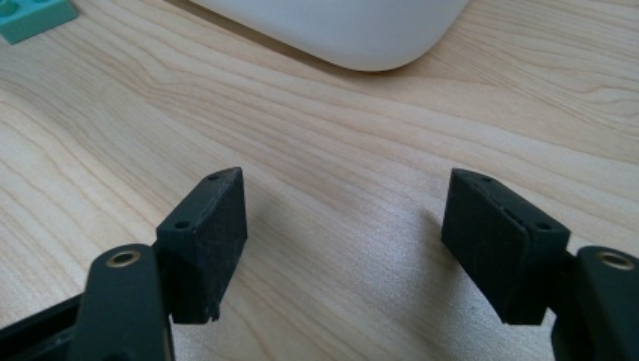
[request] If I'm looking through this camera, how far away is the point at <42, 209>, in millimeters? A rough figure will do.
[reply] 109 millimeters
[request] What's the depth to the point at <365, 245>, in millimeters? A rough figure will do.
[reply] 104 millimeters
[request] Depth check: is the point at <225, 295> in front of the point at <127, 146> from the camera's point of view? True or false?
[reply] True
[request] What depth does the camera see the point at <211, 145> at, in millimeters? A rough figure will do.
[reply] 122 millimeters
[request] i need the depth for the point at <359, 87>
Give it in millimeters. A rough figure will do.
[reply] 136 millimeters
